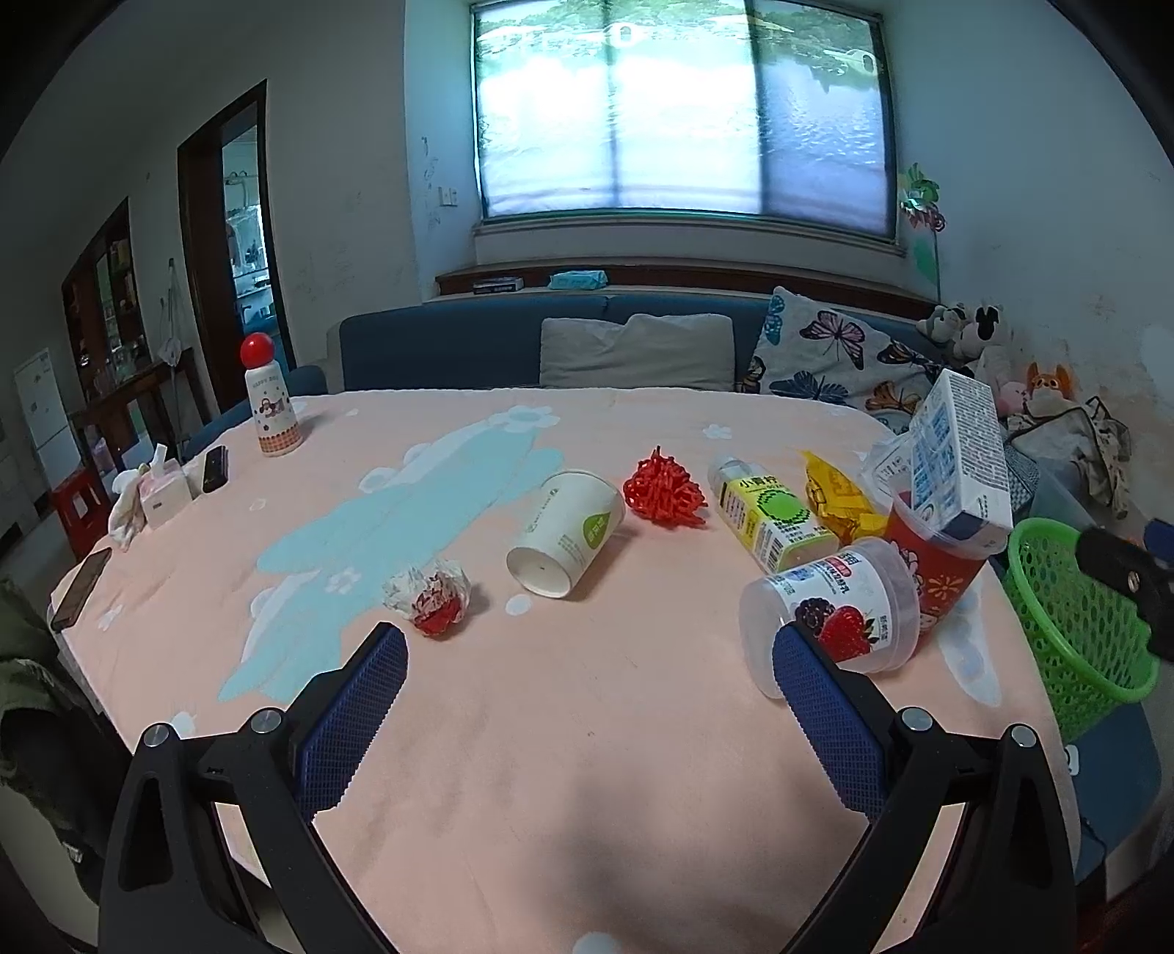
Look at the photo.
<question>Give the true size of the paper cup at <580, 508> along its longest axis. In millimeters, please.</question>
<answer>~101 millimeters</answer>
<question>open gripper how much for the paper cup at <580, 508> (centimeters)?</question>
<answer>~5.3 centimeters</answer>
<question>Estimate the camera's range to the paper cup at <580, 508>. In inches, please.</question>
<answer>~13.0 inches</answer>
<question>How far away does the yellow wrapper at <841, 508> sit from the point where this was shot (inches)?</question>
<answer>~11.9 inches</answer>
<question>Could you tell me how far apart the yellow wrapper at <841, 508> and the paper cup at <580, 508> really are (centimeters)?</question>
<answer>~19.9 centimeters</answer>
